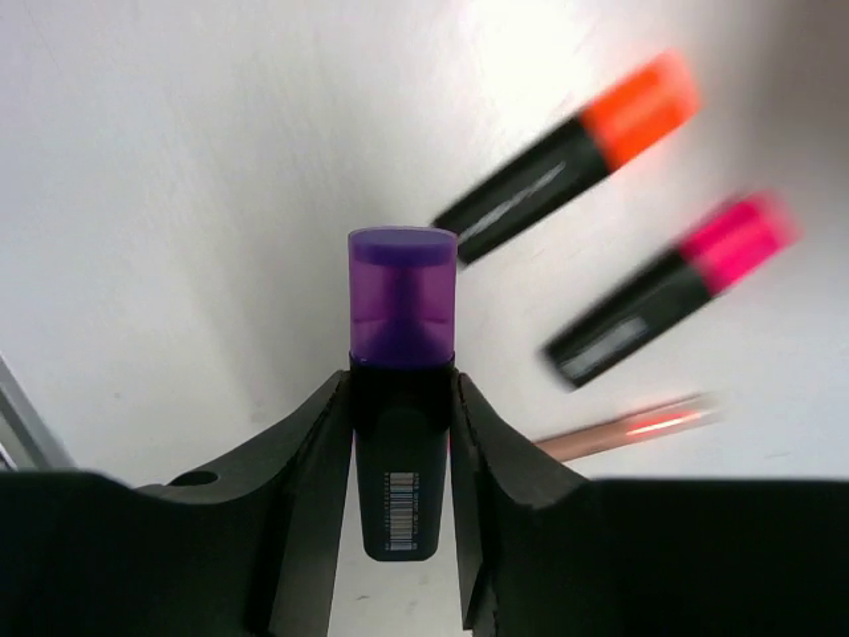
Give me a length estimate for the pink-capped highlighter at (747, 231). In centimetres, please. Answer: about 11.2 cm
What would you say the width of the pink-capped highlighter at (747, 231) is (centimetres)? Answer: about 2.6 cm
